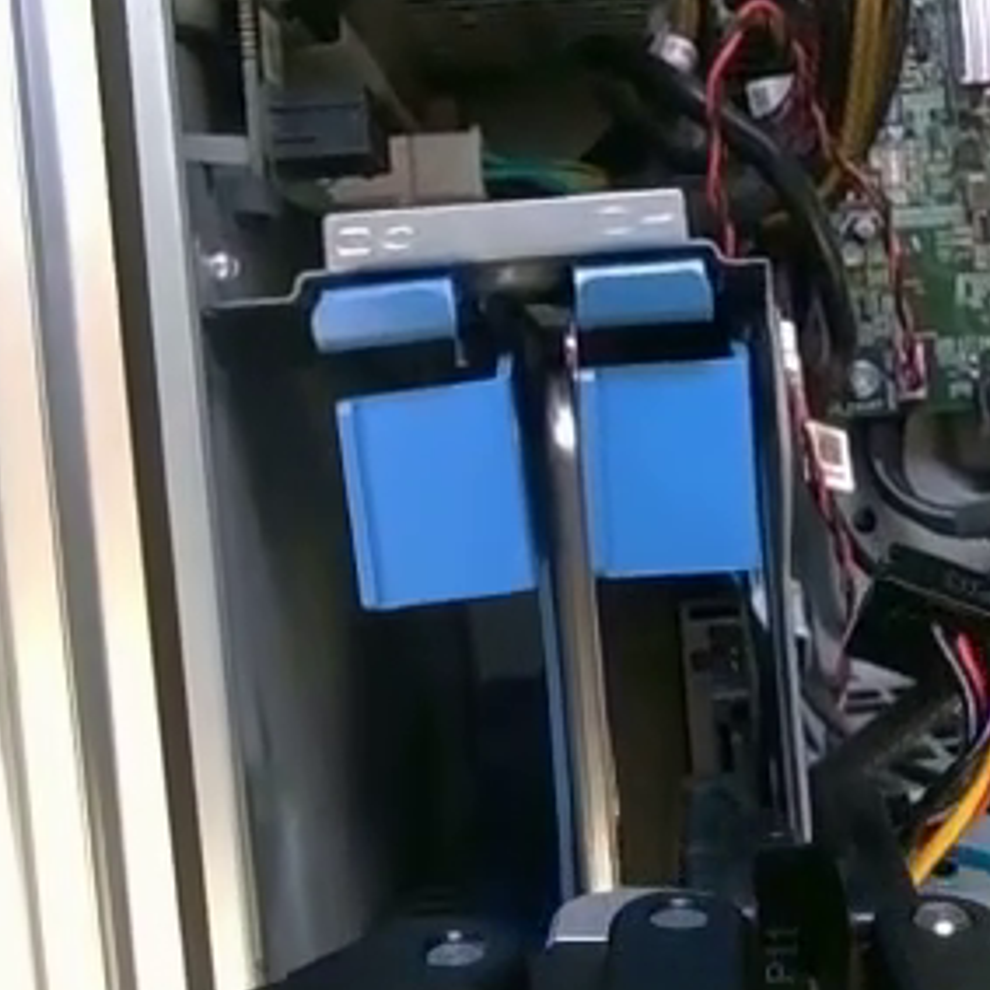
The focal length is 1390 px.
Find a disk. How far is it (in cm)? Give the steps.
Position in the image: (673, 467)
Edges: (664, 366), (677, 576)
Apparent span = √((677 - 664)² + (576 - 366)²) = 210 px
Actual span ≈ 2.6 cm
Distance from the camera = focal length × actual span / apparent span = 1390 × 2.6 / 210 = 17.2 cm
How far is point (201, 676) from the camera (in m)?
0.161
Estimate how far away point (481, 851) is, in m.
0.302
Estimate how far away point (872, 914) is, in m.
0.123
